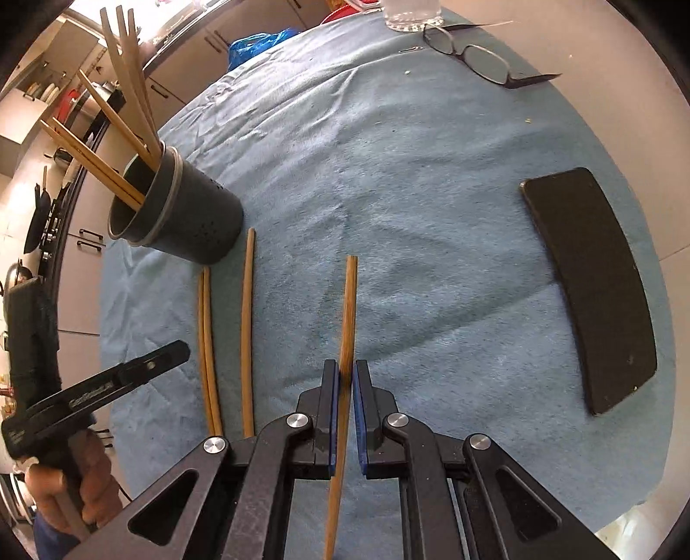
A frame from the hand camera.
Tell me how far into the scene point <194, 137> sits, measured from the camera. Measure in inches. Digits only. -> 12.1
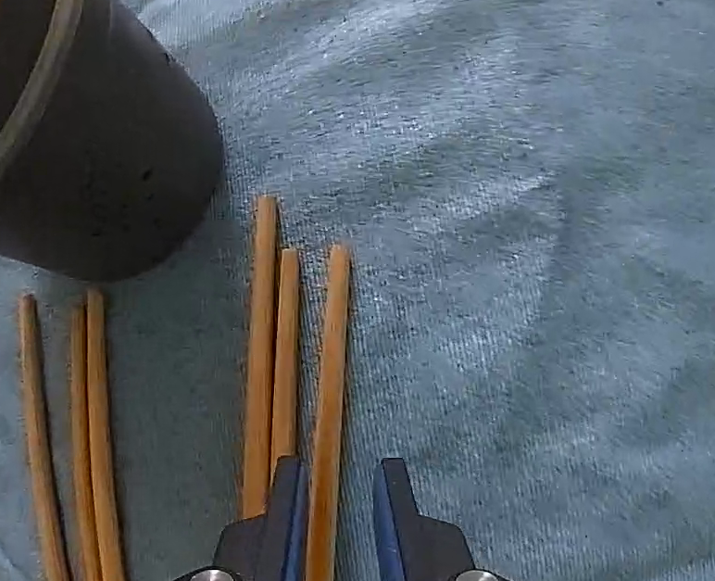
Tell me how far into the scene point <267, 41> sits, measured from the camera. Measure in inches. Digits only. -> 6.8
